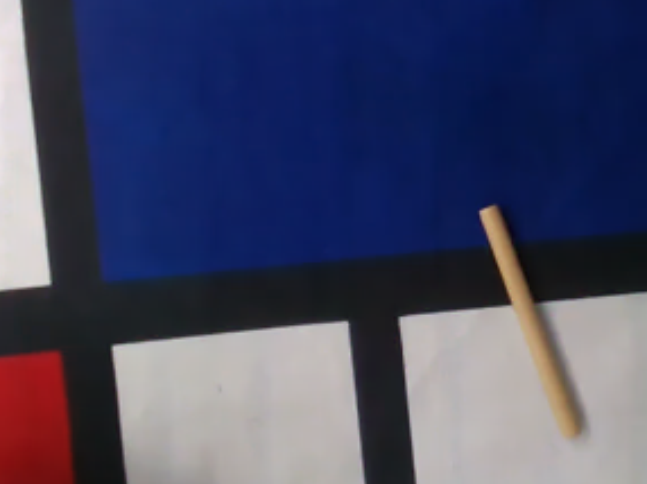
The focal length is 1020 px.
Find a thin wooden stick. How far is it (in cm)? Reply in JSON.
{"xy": [528, 317], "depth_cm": 42.0}
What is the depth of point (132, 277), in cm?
41.9
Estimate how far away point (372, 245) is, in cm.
42.2
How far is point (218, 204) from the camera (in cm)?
42.1
